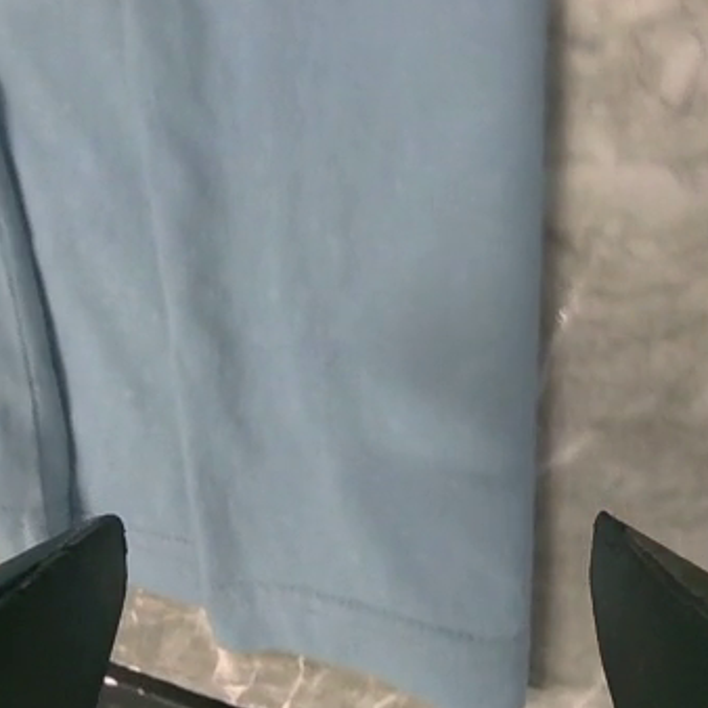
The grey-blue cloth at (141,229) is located 113 millimeters from the end effector's fingertips.
